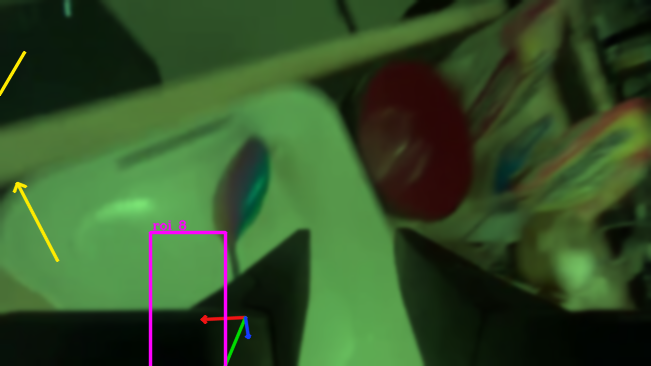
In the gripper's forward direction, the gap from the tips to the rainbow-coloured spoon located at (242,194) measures 8.1 centimetres.
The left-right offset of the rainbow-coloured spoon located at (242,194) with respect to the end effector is 5.9 centimetres left.
